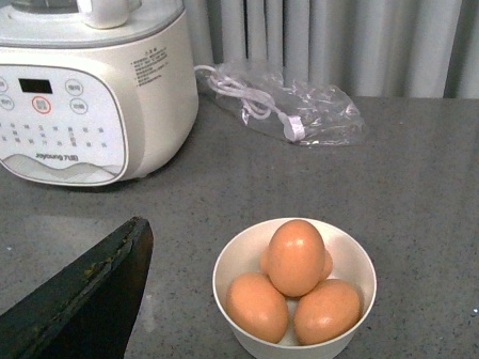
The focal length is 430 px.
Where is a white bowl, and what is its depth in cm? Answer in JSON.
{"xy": [237, 259], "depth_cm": 33.7}
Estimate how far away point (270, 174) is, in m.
0.493
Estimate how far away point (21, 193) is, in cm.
46.0
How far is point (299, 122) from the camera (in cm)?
54.5
